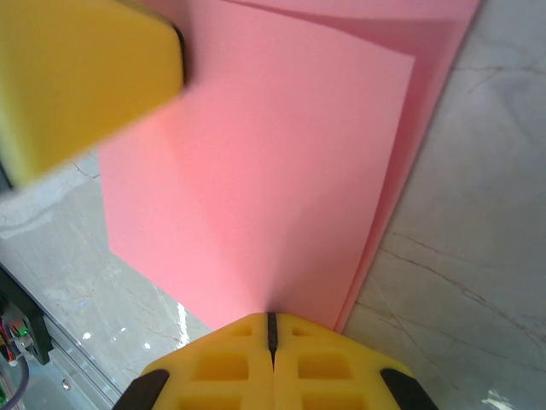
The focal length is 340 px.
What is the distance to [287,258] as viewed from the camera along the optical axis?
0.081 m

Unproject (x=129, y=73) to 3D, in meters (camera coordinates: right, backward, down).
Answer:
(-0.027, -0.064, -0.026)

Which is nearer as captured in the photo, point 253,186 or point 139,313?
point 253,186

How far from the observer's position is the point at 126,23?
6.0 centimetres

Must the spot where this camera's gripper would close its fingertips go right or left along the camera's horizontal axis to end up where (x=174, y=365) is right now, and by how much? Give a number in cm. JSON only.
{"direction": "left", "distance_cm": 2.0}

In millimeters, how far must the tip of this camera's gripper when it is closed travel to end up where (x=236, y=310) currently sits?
15

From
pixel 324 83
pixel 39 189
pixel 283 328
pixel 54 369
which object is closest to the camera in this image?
pixel 324 83

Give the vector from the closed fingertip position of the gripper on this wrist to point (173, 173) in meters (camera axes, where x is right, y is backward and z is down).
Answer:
(-0.029, -0.002, -0.044)

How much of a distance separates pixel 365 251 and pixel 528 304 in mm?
27

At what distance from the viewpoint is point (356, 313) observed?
0.076 m

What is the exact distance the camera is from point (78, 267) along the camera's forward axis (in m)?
0.172

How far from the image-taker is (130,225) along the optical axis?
0.121 meters

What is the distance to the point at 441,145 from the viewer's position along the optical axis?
0.053 m

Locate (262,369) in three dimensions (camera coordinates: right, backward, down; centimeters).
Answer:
(-0.1, -6.3, 3.1)

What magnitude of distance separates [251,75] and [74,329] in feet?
0.741

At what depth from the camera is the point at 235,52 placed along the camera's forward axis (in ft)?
0.224

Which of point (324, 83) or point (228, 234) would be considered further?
point (228, 234)

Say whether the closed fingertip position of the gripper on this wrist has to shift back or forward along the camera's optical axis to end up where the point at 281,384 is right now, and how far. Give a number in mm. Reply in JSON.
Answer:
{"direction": "back", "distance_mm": 34}

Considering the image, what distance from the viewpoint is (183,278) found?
11.3 cm

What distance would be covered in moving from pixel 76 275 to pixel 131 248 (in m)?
0.075

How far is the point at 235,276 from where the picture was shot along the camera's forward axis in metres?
0.096

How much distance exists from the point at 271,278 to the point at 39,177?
55 mm

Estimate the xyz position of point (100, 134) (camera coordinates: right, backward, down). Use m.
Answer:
(-0.032, -0.064, -0.014)

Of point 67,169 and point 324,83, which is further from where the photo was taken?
point 67,169

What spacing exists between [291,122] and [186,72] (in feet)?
0.099

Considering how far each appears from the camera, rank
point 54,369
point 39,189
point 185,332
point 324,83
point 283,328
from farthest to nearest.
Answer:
point 54,369 → point 39,189 → point 185,332 → point 283,328 → point 324,83

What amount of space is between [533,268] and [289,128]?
0.156ft
